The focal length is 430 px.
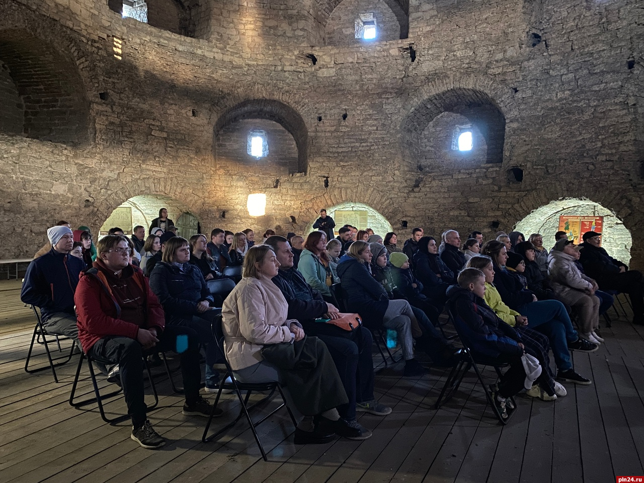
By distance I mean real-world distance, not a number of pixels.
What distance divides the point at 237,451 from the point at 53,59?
10.9 meters

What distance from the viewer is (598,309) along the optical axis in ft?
16.9

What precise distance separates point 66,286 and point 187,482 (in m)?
2.47

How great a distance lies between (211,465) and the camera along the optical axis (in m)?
2.54

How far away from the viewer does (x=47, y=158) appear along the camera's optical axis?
9727 millimetres

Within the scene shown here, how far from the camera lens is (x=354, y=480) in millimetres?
2404

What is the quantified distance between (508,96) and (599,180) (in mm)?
3061

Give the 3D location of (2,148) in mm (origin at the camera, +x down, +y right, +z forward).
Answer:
(-1930, -6649, 8969)

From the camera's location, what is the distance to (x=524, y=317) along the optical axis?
3723mm

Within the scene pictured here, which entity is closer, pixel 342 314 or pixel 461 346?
pixel 342 314

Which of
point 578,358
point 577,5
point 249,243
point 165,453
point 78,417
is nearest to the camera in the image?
point 165,453

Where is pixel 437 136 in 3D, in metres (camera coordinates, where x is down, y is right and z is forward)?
(-3.81, 4.19, 15.59)

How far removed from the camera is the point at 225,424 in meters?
3.06

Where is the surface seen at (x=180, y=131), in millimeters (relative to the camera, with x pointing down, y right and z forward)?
(-3057, -3938, 11992)

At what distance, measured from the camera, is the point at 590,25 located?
395 inches

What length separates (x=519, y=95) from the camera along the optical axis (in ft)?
36.0

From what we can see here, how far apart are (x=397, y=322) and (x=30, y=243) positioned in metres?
9.14

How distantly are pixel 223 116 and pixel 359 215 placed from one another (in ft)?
18.5

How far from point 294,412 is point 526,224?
9.92 meters

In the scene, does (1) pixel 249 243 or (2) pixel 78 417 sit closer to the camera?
(2) pixel 78 417

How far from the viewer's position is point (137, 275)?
3.29 m

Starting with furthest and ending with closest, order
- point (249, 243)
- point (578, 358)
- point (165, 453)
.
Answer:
point (249, 243), point (578, 358), point (165, 453)

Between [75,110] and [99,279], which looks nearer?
[99,279]
